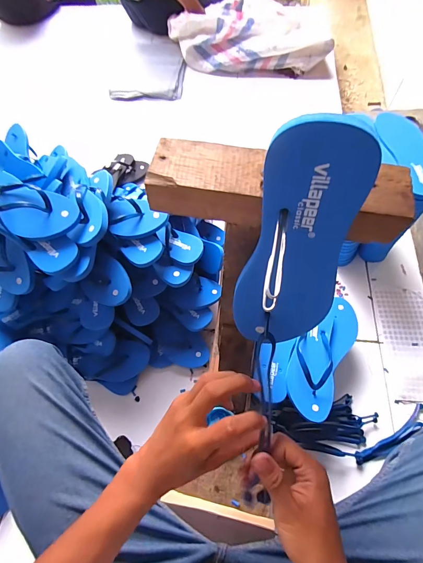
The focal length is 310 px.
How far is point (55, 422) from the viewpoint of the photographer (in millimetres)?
401

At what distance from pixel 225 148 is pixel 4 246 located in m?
0.476

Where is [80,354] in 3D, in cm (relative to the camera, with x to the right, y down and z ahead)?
(-29.6, 16.5, 71.2)

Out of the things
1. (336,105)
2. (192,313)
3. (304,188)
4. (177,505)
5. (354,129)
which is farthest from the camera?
(336,105)

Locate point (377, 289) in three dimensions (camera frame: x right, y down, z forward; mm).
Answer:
(432, 20, 818)

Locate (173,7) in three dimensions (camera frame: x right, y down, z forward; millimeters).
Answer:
(-151, -1078, 1236)

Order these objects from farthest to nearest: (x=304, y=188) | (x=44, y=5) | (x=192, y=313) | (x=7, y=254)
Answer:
(x=44, y=5) > (x=192, y=313) > (x=7, y=254) > (x=304, y=188)

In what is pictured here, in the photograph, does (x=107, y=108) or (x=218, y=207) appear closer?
(x=218, y=207)

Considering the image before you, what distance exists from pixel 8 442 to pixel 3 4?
69.61 inches

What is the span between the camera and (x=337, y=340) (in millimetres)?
669

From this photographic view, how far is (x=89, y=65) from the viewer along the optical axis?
48.97 inches

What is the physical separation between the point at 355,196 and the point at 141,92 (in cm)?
122.6

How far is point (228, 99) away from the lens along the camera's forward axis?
1186 millimetres

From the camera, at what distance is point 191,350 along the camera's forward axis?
737mm

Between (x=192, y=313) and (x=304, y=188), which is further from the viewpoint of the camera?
(x=192, y=313)

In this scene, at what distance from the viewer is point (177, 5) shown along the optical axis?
1233 mm

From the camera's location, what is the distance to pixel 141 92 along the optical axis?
1185 mm

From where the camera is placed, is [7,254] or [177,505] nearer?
[177,505]

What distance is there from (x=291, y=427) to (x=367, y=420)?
0.165 metres

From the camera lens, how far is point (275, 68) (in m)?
1.193

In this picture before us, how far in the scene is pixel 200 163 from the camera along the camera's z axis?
0.875 feet

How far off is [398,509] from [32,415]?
0.466 meters

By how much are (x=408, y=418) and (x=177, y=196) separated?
2.323 feet
